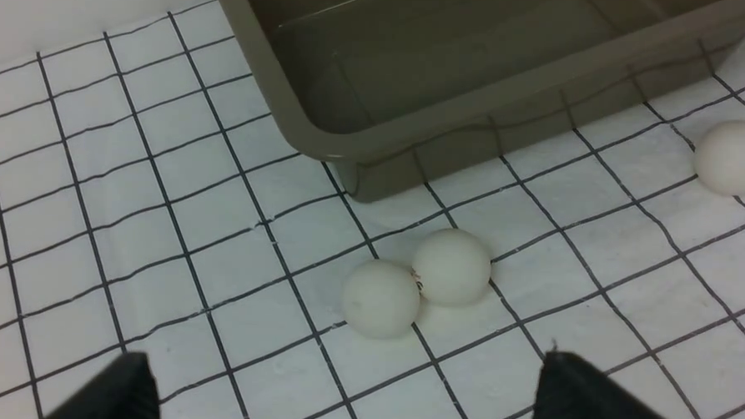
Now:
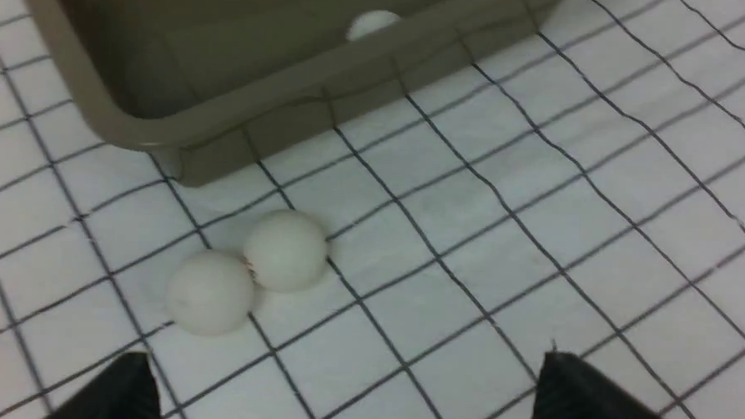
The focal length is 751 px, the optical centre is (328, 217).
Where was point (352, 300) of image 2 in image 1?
[513, 322]
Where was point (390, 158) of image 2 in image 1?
[556, 189]
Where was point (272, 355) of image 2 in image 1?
[433, 364]
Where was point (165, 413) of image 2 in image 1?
[331, 405]
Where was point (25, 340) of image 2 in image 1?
[216, 324]
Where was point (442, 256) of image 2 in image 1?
[606, 289]
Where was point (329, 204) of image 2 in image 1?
[493, 229]
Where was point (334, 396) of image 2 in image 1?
[492, 411]
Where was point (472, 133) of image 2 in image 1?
[641, 171]
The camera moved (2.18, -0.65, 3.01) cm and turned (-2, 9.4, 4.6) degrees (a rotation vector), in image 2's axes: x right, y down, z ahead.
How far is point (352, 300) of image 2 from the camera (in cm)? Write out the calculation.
Match in image 1: (513, 322)
Lens distortion: small
Without the rotation = (513, 322) rotated by (2, -9.4, -4.6) degrees = (392, 283)
Disparity in x = 392 − 352 = 40 px
Pixels from centre = 392 − 328 = 64 px
Depth = (focal length × move right − pixels from centre × move ahead) ÷ disparity = (751 × 2.18 − 64 × 3.01) ÷ 40 = (1637.18 − 192.64) ÷ 40 = 1444.54 ÷ 40 = 36.1 cm
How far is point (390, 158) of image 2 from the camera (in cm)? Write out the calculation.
Match in image 1: (556, 189)
Lens distortion: small
Without the rotation = (556, 189) rotated by (2, -9.4, -4.6) degrees = (423, 151)
Disparity in x = 423 − 390 = 33 px
Pixels from centre = 423 − 328 = 95 px
Depth = (focal length × move right − pixels from centre × move ahead) ÷ disparity = (751 × 2.18 − 95 × 3.01) ÷ 33 = (1637.18 − 285.95) ÷ 33 = 1351.23 ÷ 33 = 40.9 cm
